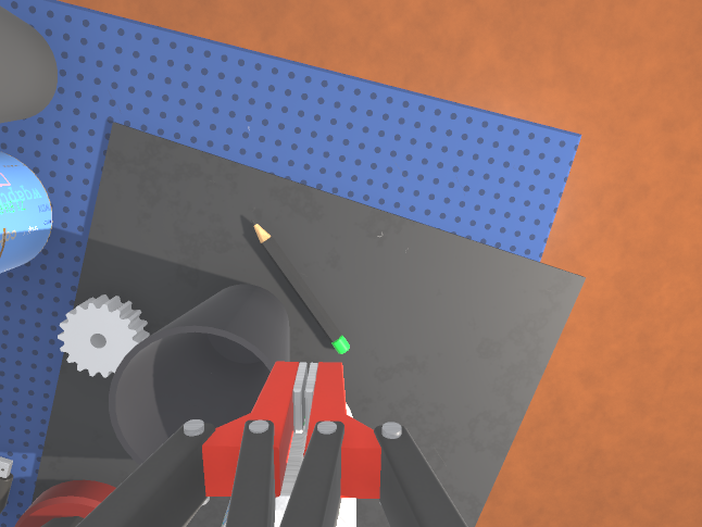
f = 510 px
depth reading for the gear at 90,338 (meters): 0.320
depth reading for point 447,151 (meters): 0.316
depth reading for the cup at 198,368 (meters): 0.310
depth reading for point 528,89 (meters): 1.165
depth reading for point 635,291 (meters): 1.277
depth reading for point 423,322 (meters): 0.338
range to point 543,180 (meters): 0.321
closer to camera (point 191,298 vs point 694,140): point 191,298
